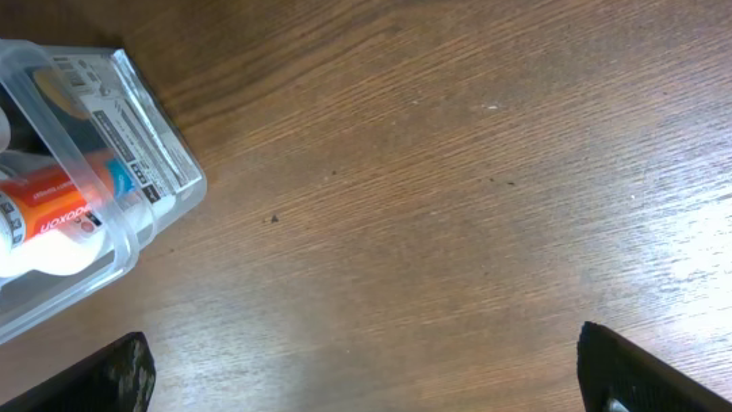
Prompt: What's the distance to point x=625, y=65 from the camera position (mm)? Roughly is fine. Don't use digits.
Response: Two hundred twenty-seven millimetres

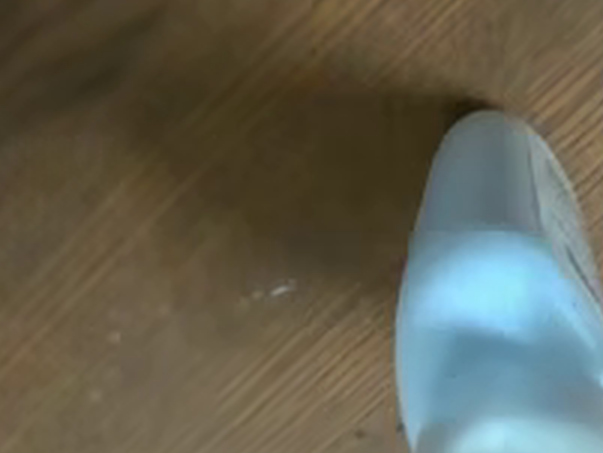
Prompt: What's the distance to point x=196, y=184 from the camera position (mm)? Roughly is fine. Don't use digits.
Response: Two hundred thirty millimetres

